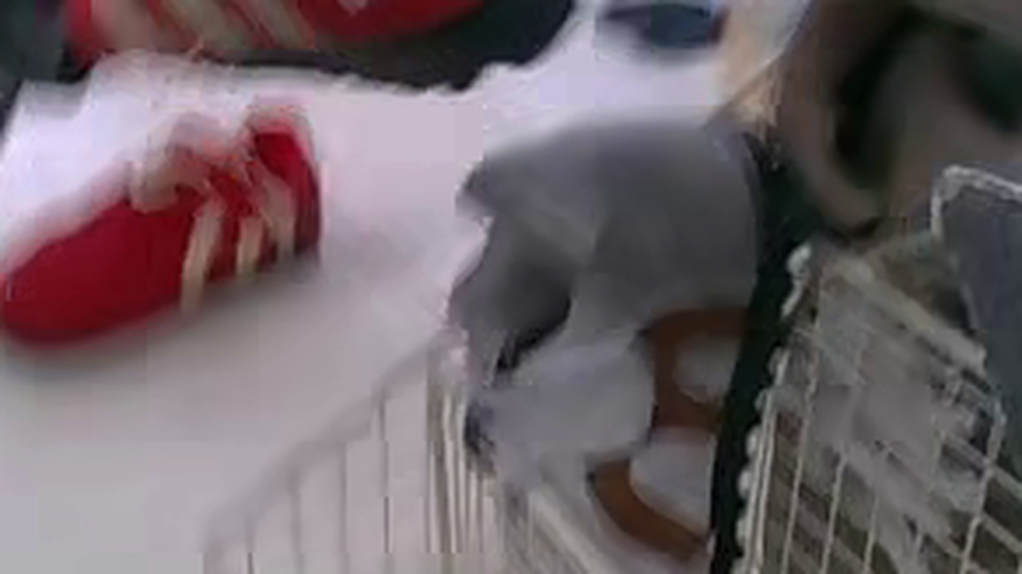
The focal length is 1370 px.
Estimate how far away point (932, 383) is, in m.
0.285
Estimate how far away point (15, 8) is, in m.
0.302
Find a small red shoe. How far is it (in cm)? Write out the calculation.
Pixel: (225, 211)
Edge pixels: (124, 186), (185, 308)
Apparent span = sqrt((185 - 124)^2 + (308 - 186)^2) = 136 px
Real span ≈ 6.1 cm
Depth = focal length * real span / apparent span = 1370 * 6.1 / 136 = 61.4 cm
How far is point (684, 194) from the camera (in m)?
0.288
